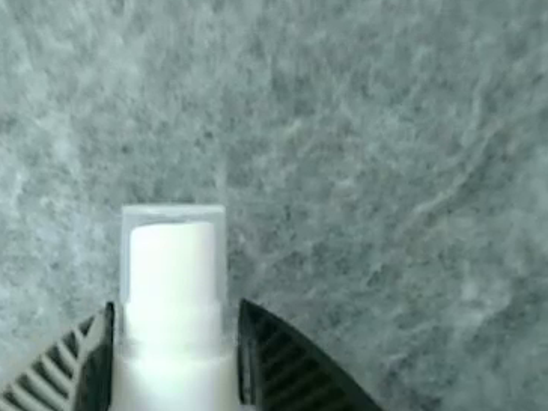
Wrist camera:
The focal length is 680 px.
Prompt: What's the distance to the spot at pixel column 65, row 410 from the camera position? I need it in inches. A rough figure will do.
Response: approx. 4 in

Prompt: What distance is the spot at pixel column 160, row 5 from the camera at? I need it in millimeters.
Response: approx. 129 mm

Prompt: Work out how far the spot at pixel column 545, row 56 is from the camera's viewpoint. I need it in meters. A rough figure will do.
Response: approx. 0.14 m

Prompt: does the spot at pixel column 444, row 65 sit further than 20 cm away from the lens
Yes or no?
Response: no

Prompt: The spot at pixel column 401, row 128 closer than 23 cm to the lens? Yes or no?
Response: yes

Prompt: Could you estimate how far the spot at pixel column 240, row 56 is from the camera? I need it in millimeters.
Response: approx. 131 mm

